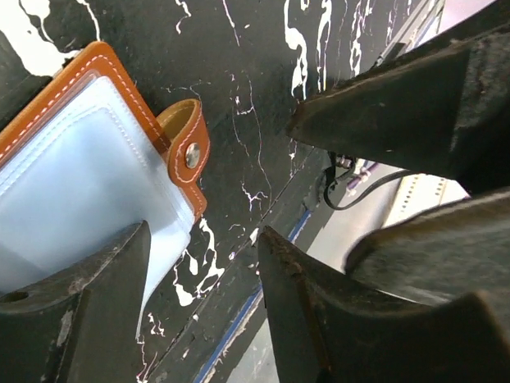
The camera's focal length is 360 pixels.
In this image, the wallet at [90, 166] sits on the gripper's left.
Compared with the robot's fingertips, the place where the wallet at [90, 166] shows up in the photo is higher.
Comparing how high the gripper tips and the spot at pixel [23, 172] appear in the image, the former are lower.
